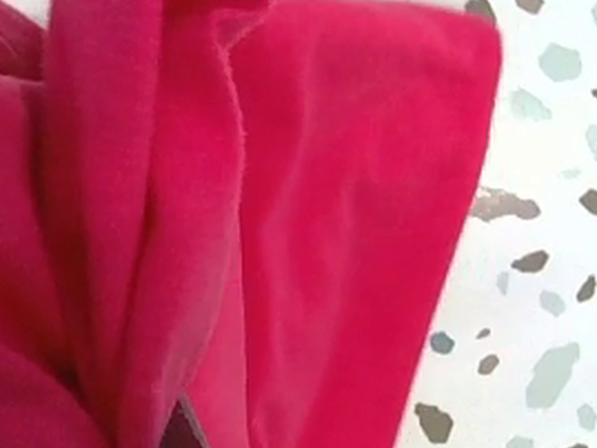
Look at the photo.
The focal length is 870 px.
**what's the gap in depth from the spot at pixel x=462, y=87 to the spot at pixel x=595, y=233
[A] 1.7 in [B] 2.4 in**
[A] 1.7 in

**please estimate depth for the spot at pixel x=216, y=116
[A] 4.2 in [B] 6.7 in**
[A] 4.2 in

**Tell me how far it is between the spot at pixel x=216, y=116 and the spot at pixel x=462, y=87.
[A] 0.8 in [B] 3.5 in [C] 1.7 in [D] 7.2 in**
[D] 7.2 in

